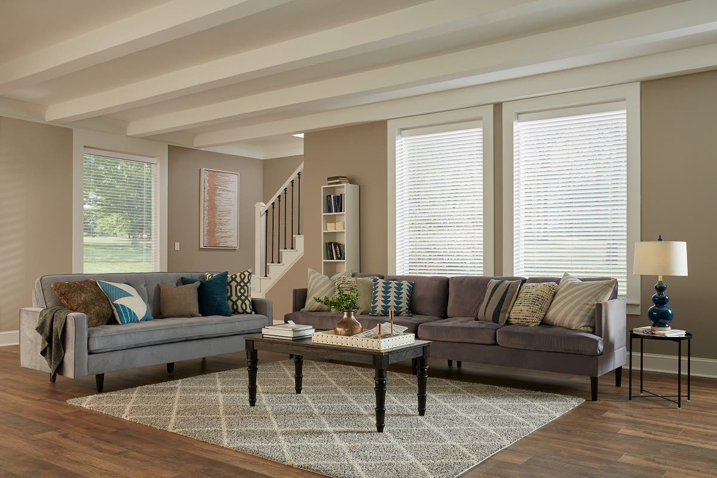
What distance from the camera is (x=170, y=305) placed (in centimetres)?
539

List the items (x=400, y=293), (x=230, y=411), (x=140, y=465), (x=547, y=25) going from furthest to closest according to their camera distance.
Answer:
(x=400, y=293) > (x=547, y=25) > (x=230, y=411) > (x=140, y=465)

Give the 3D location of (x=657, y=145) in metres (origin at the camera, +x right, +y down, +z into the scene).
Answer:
(2.69, -0.84, 5.34)

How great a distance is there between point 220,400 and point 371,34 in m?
2.96

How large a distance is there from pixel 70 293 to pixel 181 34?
218 centimetres

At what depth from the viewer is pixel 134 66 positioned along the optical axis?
5.80 meters

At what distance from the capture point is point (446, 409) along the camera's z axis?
12.9ft

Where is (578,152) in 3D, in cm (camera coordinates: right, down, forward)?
(214, -85, 579)

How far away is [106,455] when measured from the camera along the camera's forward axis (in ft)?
10.0

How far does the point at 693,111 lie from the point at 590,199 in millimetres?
1144

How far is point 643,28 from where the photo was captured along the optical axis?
4.45 meters

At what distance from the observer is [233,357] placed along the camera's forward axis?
607cm

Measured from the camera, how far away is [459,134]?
6.55m

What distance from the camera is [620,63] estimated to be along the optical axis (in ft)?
17.5

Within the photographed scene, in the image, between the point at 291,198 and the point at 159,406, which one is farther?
the point at 291,198

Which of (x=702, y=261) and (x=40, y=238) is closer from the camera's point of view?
(x=702, y=261)

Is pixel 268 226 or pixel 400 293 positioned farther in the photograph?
pixel 268 226

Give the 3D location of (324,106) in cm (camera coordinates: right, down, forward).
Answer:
(-39, -154, 691)

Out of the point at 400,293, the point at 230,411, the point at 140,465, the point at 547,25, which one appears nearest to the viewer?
the point at 140,465

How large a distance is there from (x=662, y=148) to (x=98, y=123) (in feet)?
21.9

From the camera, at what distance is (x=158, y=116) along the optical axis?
25.6 feet

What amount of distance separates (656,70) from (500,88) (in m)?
1.43

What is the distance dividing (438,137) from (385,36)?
231 cm
